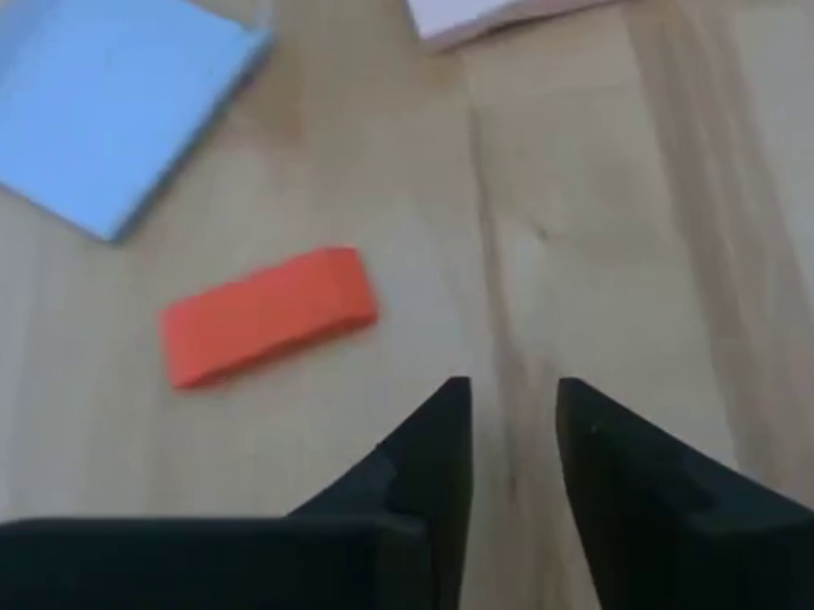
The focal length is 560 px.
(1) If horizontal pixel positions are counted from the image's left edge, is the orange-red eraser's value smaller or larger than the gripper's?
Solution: smaller
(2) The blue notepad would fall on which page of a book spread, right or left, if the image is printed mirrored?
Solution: right
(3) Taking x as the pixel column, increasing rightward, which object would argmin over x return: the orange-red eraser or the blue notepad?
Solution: the blue notepad
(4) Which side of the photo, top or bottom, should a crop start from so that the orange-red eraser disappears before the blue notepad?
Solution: bottom
